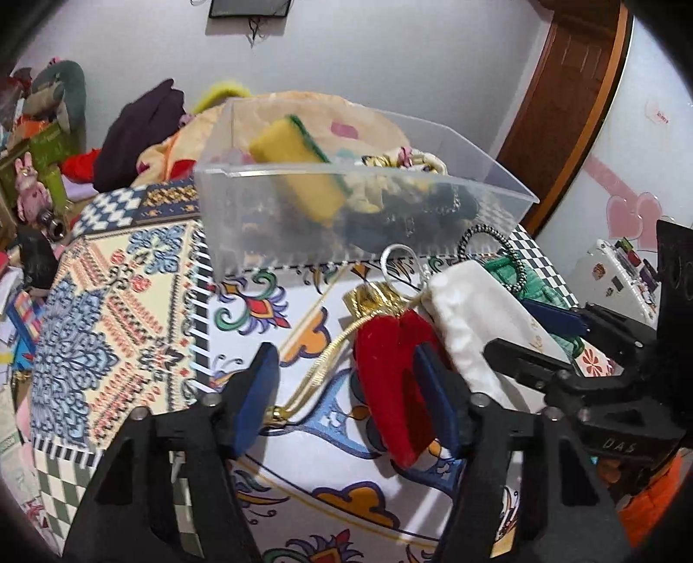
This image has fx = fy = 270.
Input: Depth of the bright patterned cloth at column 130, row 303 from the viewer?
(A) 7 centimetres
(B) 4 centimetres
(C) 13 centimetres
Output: (C)
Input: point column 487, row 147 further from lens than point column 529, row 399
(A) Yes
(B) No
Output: (A)
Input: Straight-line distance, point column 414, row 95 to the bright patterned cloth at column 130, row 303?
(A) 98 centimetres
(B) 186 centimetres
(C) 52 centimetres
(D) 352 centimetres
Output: (B)
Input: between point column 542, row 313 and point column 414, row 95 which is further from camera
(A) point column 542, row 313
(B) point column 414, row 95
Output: (B)
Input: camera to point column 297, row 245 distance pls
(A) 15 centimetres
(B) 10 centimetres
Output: (A)
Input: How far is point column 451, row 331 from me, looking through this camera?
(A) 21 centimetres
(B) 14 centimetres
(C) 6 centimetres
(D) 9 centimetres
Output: (B)
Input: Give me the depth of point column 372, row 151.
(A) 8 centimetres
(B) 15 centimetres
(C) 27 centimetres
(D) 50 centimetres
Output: (C)
